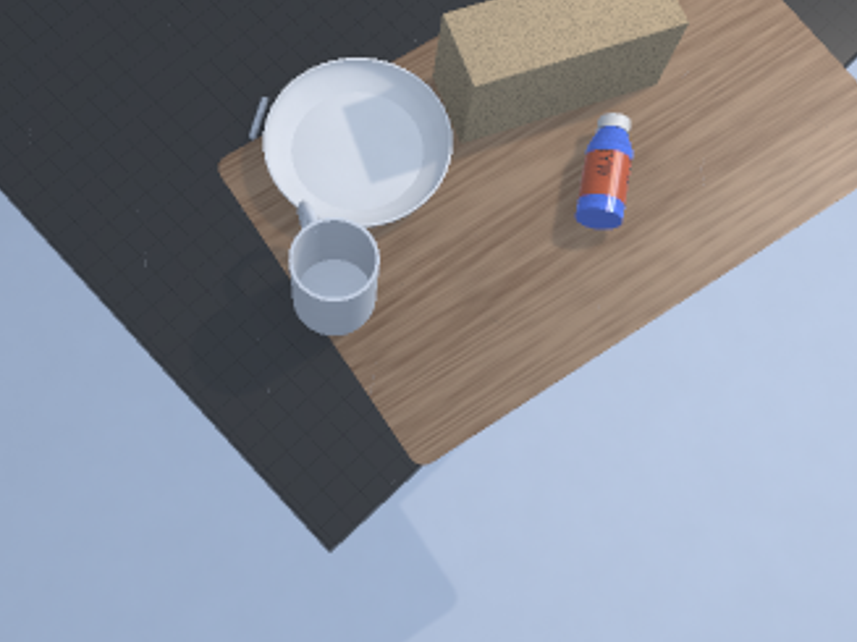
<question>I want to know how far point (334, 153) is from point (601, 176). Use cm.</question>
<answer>25</answer>
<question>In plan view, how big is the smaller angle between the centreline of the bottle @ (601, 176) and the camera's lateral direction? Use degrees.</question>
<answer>79</answer>
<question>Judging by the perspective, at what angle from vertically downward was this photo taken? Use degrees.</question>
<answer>19</answer>
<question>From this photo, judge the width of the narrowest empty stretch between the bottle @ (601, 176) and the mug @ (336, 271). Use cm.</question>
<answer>20</answer>
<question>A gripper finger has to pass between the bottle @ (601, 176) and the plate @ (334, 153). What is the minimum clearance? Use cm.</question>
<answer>12</answer>
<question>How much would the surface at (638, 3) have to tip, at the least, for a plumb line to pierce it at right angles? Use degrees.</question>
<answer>0</answer>
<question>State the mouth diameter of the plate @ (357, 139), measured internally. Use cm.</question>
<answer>17</answer>
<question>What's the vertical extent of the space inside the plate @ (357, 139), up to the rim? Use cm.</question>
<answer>2</answer>
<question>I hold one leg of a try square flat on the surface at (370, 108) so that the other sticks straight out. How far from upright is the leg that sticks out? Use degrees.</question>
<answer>1</answer>
